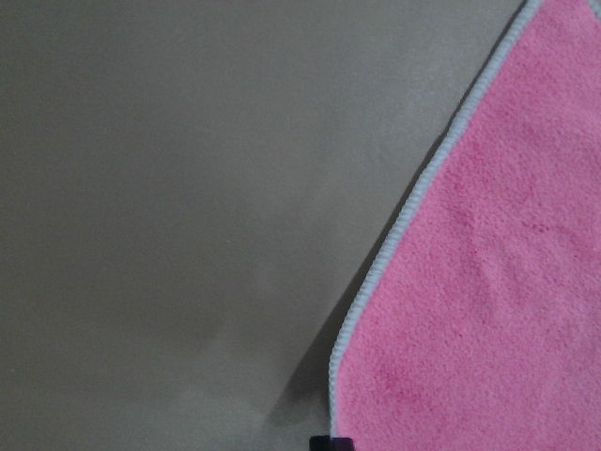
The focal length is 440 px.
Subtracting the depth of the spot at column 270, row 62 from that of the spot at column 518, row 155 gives 35 millimetres.
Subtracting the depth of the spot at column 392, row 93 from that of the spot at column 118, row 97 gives -32 millimetres.
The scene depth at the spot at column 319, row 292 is 179 millimetres.
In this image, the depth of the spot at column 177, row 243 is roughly 161 millimetres.
